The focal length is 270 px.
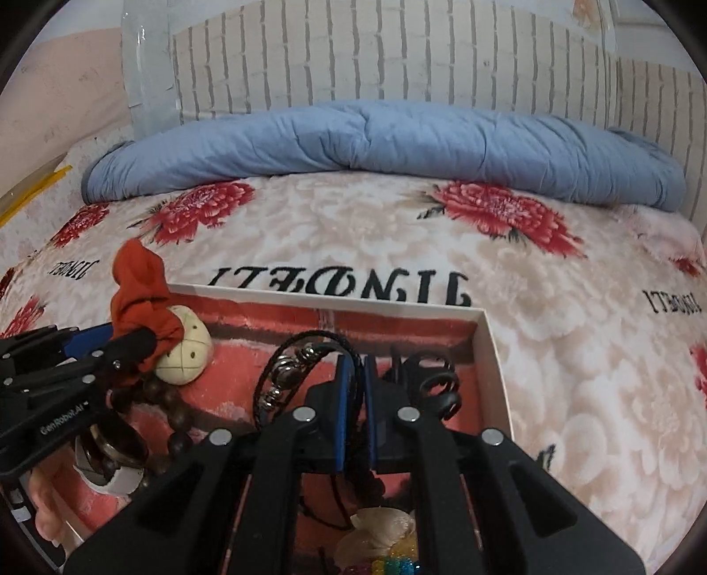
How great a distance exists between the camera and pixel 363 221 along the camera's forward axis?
0.357m

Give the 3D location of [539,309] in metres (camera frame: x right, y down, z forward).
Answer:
(0.178, 0.019, 0.219)

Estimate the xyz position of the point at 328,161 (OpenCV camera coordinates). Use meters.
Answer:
(-0.053, -0.266, 0.517)

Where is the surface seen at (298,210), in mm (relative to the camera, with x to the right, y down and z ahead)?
(-84, -119, 392)

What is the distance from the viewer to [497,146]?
0.446 meters

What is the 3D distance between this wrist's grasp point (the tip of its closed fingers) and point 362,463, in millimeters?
50

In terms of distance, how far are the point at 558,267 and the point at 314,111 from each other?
1.852 feet

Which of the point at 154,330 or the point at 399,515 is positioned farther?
the point at 154,330

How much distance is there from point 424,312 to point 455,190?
0.359m

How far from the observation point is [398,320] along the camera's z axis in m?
0.201

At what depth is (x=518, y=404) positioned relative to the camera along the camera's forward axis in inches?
6.29

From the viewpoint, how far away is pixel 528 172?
443 mm

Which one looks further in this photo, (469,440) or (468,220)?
(468,220)

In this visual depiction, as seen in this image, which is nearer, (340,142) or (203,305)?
(203,305)

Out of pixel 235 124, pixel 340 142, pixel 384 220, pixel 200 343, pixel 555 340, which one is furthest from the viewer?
pixel 235 124

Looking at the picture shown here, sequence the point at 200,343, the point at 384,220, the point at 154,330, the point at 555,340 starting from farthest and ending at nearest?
the point at 384,220 → the point at 555,340 → the point at 200,343 → the point at 154,330

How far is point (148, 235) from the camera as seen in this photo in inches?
14.63

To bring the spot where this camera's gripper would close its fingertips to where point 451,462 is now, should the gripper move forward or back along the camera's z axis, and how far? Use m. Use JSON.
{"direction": "back", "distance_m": 0.073}

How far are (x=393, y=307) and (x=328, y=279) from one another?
0.288 ft

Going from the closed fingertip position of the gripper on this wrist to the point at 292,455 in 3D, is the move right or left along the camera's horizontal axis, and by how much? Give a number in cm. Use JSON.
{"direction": "left", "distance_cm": 1.8}

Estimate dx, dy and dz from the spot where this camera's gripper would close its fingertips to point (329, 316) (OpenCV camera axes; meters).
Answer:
(-0.021, -0.016, 0.080)

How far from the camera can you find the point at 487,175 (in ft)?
1.552

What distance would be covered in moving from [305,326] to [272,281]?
0.255 ft

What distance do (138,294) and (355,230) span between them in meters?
0.259

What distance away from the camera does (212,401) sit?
0.537 ft

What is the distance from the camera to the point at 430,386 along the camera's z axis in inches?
5.61

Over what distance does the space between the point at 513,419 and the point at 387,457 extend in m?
0.141
